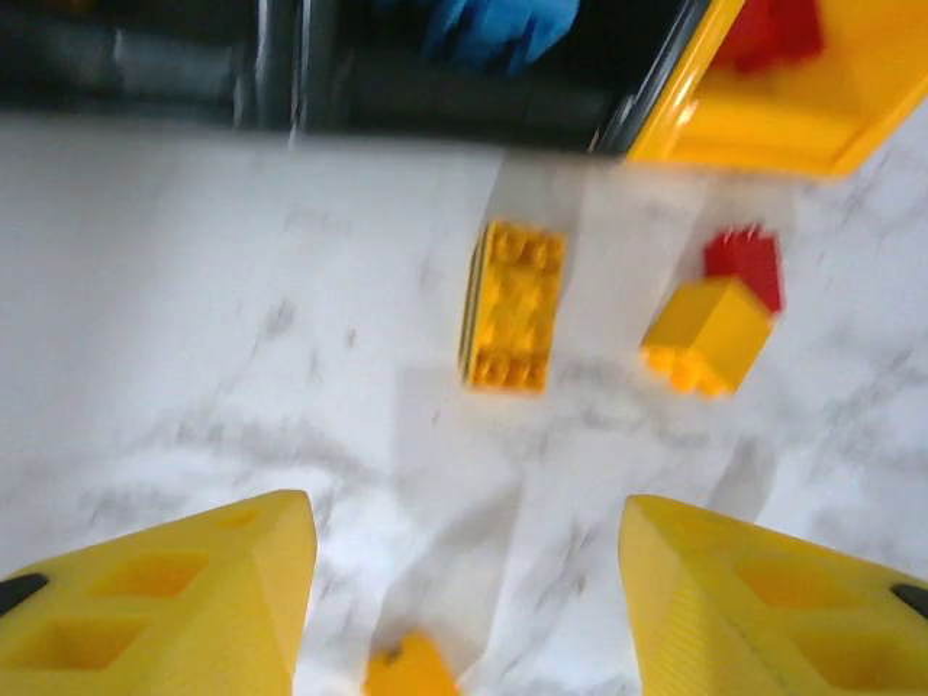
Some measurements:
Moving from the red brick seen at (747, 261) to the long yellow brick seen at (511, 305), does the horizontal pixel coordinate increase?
no

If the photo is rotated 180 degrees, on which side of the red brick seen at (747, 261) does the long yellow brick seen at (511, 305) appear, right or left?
right

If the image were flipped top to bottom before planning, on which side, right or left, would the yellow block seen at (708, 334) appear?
right

